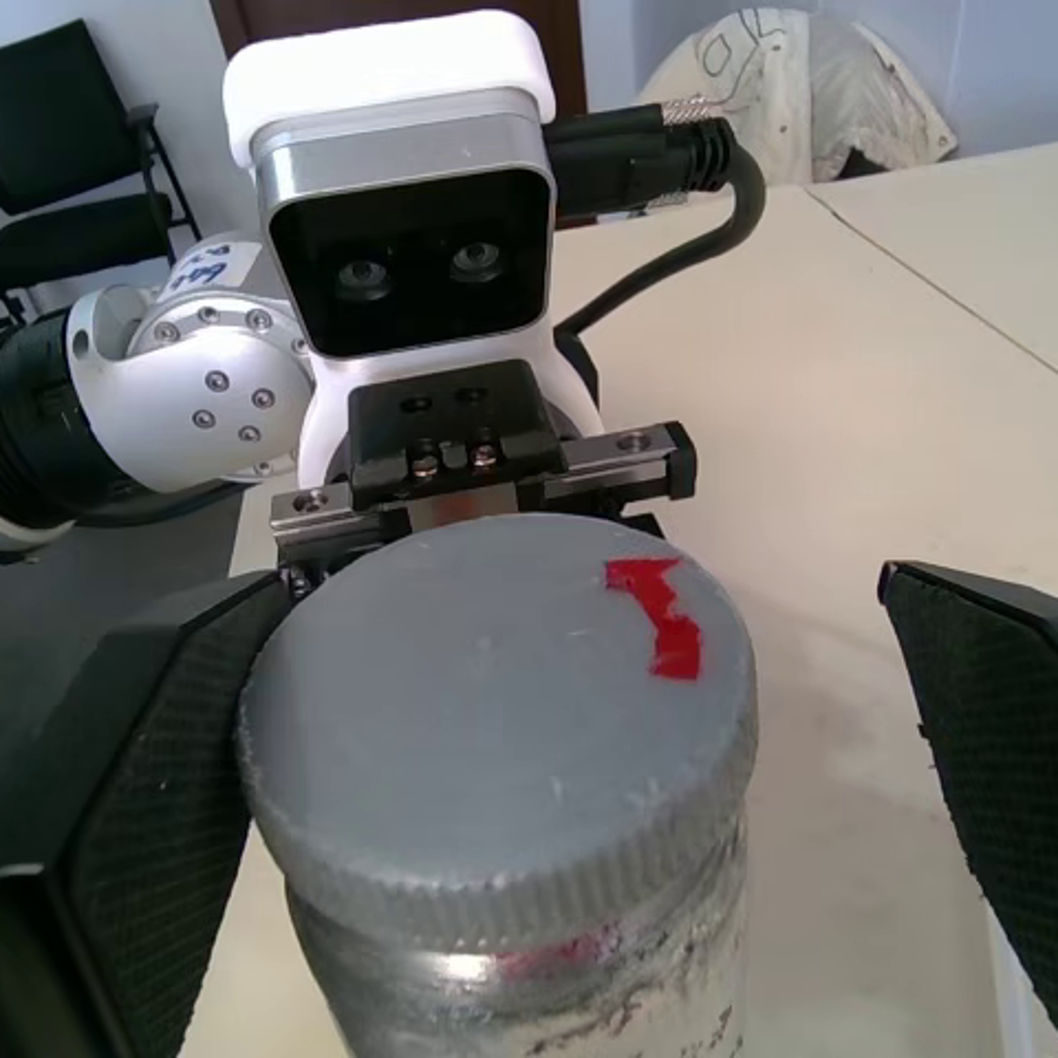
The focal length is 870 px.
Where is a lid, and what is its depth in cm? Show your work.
Pixel: (497, 739)
Opposite edges: (241, 731), (754, 731)
Size in the image = 754 - 241 = 513 px
Actual size: about 4.4 cm
Depth = focal length * actual size / size in the image = 870 * 4.4 / 513 = 7.5 cm
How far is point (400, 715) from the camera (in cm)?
7.8
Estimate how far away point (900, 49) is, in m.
1.07
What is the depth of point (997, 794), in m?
0.08
